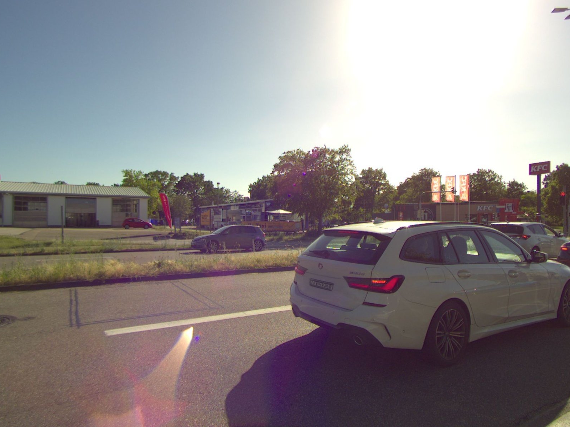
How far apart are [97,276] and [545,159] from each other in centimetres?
9624

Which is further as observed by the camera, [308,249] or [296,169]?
[296,169]

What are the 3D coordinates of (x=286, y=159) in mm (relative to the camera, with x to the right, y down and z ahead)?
(114, -4645, 31390)

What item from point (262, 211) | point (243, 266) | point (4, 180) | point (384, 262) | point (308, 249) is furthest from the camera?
point (4, 180)

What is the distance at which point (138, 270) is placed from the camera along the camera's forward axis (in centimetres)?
817

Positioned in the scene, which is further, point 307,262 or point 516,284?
point 516,284

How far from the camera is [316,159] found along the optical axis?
1329 inches

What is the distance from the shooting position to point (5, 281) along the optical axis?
6695mm

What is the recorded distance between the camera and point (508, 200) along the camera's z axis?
72761 mm

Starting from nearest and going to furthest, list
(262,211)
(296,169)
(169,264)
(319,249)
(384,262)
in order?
(384,262), (319,249), (169,264), (296,169), (262,211)

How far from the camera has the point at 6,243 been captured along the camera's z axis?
776 inches

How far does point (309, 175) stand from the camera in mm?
33897

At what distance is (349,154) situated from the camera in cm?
3387

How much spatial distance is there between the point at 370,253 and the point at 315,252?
2.04 feet

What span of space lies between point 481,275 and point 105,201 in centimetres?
5539

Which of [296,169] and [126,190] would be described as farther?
[126,190]

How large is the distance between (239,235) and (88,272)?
11557 mm

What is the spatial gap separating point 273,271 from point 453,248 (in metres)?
5.64

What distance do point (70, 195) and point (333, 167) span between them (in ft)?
127

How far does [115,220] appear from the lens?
5222cm

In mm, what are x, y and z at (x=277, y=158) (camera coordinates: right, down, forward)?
(-742, -5094, 33635)

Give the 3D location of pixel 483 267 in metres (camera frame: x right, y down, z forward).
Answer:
(2.29, 0.60, 4.13)

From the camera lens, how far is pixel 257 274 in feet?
28.6
